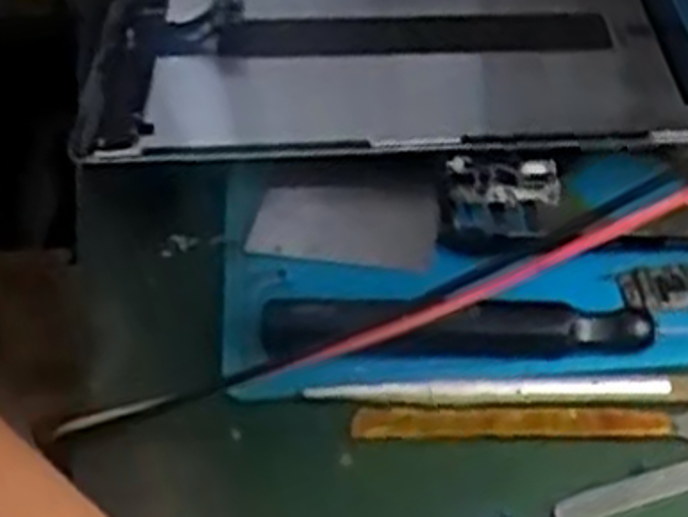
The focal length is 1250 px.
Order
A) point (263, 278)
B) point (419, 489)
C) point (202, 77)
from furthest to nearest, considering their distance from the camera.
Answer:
point (202, 77)
point (263, 278)
point (419, 489)

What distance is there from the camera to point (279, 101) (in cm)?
50.8

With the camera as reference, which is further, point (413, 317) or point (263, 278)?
point (263, 278)

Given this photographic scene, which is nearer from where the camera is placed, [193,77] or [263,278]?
[263,278]

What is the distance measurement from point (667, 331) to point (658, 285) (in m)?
0.025

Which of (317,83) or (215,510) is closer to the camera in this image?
(215,510)

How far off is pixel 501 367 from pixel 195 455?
0.097 metres

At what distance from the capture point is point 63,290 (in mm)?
1196

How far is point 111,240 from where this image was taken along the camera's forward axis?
45.2 centimetres

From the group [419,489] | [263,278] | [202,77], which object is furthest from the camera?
[202,77]

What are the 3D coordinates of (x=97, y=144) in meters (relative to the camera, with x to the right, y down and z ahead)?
(-0.087, -0.041, 0.453)

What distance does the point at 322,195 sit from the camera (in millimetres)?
456

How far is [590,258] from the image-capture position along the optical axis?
1.406 ft

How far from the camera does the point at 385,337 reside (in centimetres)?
37.4

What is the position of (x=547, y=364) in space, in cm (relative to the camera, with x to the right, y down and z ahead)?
(6.4, 3.3, 39.1)

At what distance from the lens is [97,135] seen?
452mm

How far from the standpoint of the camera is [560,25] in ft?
1.695

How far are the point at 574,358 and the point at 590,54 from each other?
0.544ft

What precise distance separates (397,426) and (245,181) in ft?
0.384

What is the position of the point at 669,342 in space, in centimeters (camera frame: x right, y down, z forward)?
(10.5, 2.7, 39.7)

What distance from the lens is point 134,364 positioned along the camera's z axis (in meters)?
0.407

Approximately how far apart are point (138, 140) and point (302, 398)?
4.87 inches

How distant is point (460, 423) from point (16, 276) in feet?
2.930
